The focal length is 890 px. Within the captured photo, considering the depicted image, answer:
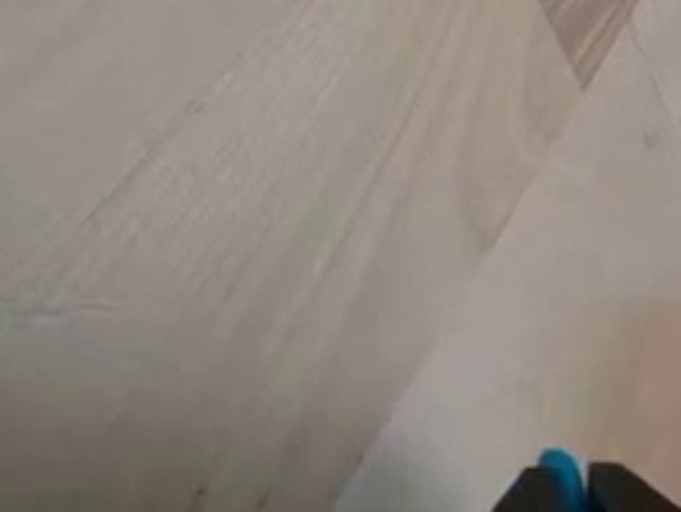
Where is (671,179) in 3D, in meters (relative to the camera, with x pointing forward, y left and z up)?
(0.146, -0.056, 0.013)

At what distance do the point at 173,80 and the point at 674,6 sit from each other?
97 mm

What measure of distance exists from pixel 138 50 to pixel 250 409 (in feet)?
0.111

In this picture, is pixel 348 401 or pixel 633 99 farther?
pixel 633 99

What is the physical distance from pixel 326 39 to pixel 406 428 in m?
0.044

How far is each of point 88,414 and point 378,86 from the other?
4.6 cm

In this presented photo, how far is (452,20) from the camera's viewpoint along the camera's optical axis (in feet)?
0.350

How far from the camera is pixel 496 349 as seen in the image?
0.374ft

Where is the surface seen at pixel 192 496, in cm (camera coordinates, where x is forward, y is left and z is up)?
(8.4, 1.4, -2.3)

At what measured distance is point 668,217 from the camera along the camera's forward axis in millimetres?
146

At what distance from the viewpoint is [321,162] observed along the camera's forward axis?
0.094 meters

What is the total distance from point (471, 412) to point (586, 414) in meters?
0.029

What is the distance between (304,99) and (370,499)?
0.044 meters

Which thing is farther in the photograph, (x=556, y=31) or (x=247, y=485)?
(x=556, y=31)

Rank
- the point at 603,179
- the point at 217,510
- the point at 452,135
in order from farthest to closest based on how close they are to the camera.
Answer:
the point at 603,179
the point at 452,135
the point at 217,510

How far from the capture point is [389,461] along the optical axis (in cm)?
10.1

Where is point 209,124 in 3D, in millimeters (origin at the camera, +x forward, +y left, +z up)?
(85, 11, 12)

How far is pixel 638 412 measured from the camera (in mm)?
141

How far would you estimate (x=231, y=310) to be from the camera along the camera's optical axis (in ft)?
0.283

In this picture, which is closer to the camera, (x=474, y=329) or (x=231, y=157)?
(x=231, y=157)

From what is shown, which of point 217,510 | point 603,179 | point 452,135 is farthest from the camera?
point 603,179

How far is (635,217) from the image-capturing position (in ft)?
0.455

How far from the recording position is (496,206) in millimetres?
113
